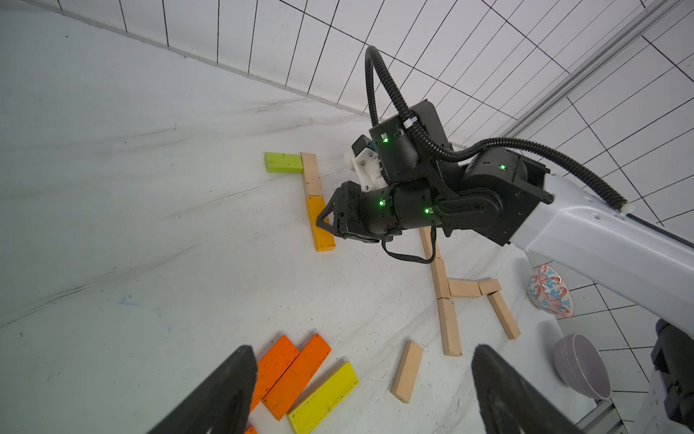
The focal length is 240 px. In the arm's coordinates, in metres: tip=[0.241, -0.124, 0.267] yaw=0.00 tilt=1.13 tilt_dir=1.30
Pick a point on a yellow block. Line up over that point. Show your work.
Yellow block: pixel (323, 398)
Where the gripper would land: (250, 380)
Error right in the picture ~ 0.086 m
Error up in the picture ~ -0.017 m
Picture right, in the arm's axes = (cos(yaw), sin(yaw)) = (cos(0.00), sin(0.00)) = (1.000, 0.000)
Picture up, in the arm's axes = (-sin(yaw), cos(yaw)) = (0.000, 1.000)
Move = error right * picture right + error up * picture up = 0.086 * (1.000, 0.000) + (-0.017) * (0.000, 1.000) = (0.086, -0.017) m
Target = tip + move = (0.241, -0.124) + (0.086, -0.017) = (0.327, -0.141) m
Length of the move = sqrt(0.086**2 + (-0.017)**2) = 0.088 m
Already lined up (within 0.02 m)? 0.088 >= 0.02, so no
